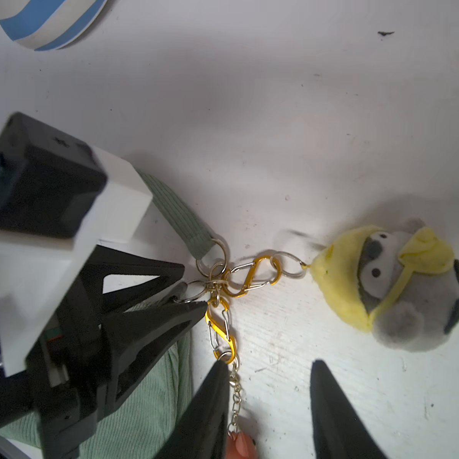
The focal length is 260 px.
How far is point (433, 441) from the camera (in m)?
0.173
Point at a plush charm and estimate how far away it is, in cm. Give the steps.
Pixel: (388, 276)
Edges: (355, 327), (437, 237)
Apparent size = √((437 - 355)² + (327 - 237)²) = 122 px
True size ≈ 6.3 cm
Depth = focal length × true size / apparent size = 260 × 6.3 / 122 = 13.4 cm
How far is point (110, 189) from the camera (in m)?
0.087
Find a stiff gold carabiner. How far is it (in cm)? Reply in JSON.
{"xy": [255, 262], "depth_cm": 20.7}
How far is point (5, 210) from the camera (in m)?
0.078
